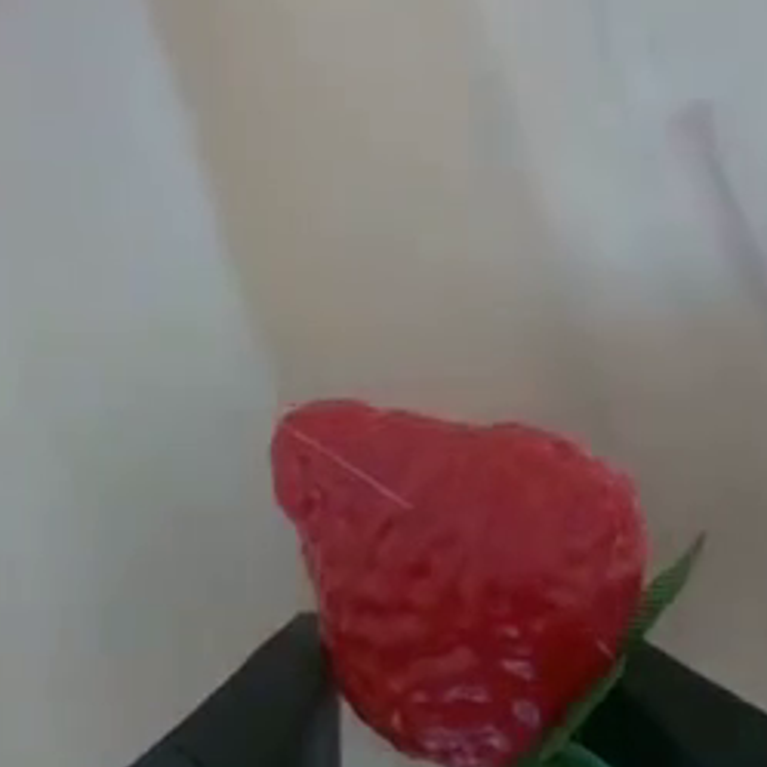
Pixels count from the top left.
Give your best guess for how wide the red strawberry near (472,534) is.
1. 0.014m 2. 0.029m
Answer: 2. 0.029m
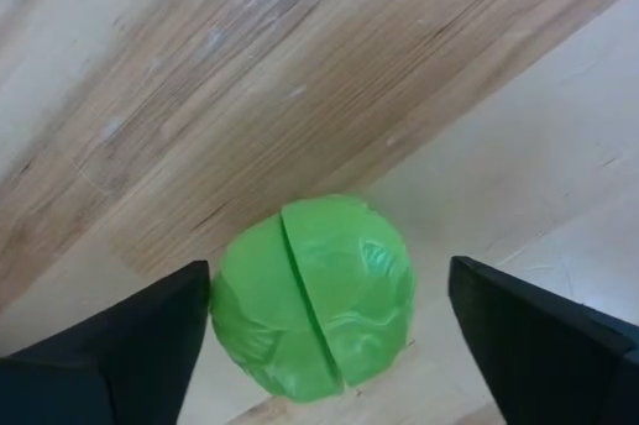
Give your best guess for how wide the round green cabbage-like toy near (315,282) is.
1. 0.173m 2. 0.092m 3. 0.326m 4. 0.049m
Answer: 4. 0.049m
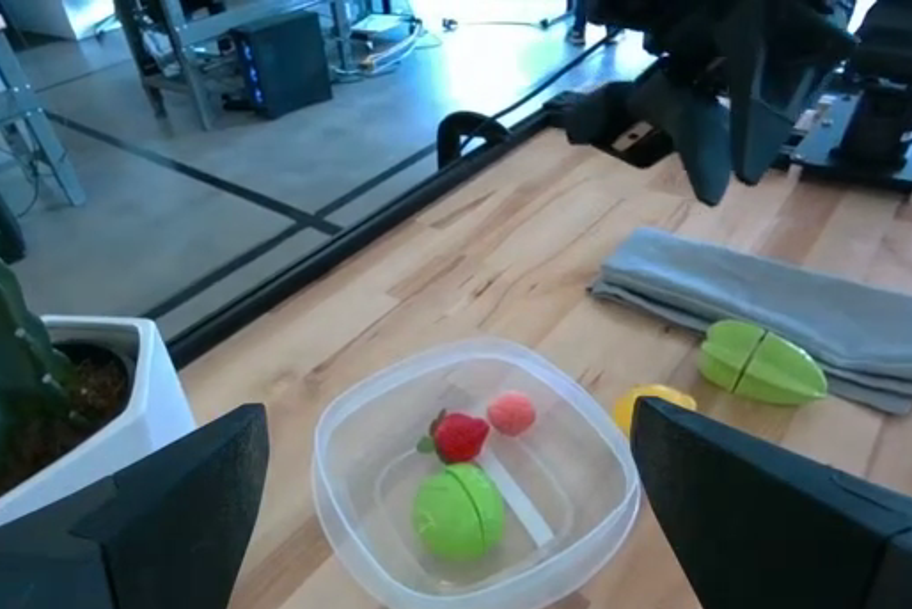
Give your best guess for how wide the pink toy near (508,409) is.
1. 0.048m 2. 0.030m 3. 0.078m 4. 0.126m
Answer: 2. 0.030m
